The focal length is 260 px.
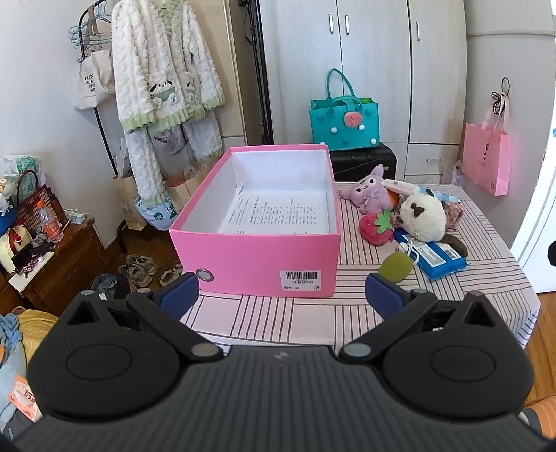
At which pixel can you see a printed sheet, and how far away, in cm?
(278,214), 49.5 cm

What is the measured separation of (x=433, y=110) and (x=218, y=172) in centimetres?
117.8

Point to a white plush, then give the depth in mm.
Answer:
(422, 217), 360 mm

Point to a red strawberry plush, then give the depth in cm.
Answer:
(376, 228), 39.5 cm

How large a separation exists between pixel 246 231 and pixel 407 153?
3.677 feet

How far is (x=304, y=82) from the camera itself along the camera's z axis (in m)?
1.08

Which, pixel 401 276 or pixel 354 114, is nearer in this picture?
pixel 401 276

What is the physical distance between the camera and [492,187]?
0.80m

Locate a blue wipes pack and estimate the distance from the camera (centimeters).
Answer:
(439, 259), 33.8 centimeters

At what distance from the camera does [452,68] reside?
0.93 metres

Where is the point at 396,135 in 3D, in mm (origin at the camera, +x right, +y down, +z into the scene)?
(592, -403, 1185)

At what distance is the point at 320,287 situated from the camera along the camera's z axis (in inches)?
12.49

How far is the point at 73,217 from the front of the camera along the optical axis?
0.83 m

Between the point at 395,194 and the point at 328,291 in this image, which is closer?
the point at 328,291

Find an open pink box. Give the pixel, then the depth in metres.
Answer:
[257, 259], 0.298 metres

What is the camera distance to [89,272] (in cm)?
82.8

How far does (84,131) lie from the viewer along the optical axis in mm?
1073

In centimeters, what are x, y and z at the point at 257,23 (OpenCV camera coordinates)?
(-10.3, -86.8, 93.8)

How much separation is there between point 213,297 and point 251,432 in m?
0.33

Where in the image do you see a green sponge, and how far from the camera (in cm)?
(396,266), 32.9 cm

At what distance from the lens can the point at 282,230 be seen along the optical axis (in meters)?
0.46

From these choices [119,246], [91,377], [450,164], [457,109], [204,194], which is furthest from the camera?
[119,246]

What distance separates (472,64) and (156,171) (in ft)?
5.25
